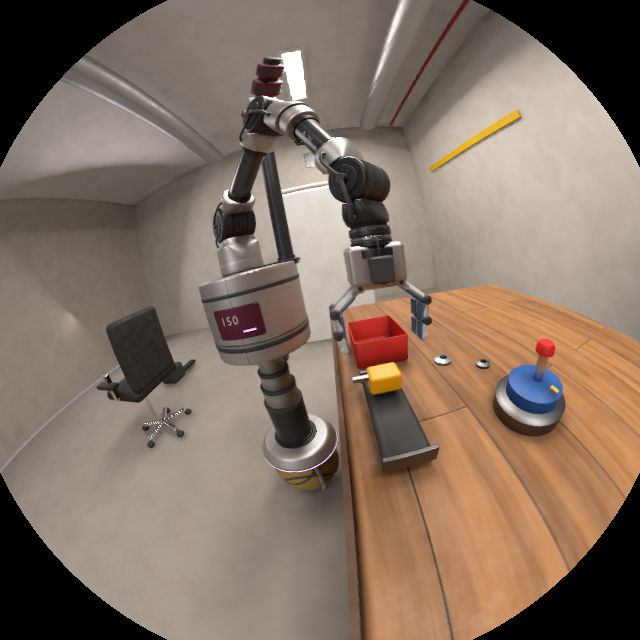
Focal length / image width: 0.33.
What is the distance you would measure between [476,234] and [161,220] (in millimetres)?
7117

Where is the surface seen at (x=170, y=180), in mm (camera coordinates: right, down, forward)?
(-3950, -3686, 3808)

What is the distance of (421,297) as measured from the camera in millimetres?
298

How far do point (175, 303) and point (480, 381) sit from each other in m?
6.28

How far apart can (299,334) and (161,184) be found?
250.70 inches

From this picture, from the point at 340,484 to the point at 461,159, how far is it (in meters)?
4.33

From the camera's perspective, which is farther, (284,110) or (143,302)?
(143,302)

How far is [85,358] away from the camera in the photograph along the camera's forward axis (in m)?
2.47

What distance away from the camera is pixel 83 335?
2499mm

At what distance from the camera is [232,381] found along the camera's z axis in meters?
2.23

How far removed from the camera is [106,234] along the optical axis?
10.280 feet

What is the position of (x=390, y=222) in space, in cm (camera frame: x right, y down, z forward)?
(157.2, -217.4, 425.1)

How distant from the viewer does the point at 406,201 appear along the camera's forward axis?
13.378 ft

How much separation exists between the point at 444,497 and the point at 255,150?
0.71 metres

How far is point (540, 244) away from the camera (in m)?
1.40

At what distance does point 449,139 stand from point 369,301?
3291mm

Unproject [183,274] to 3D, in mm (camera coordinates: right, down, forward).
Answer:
(-3533, -1178, 4670)

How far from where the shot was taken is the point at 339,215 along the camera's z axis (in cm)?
236.4

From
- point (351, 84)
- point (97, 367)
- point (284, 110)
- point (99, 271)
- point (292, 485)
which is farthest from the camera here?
point (99, 271)

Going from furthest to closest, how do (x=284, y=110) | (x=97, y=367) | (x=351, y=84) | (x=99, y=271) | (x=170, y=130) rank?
(x=99, y=271), (x=97, y=367), (x=351, y=84), (x=170, y=130), (x=284, y=110)

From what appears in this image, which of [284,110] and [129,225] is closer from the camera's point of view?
[284,110]

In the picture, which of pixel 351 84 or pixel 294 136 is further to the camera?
pixel 351 84

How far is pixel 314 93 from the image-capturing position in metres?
2.21
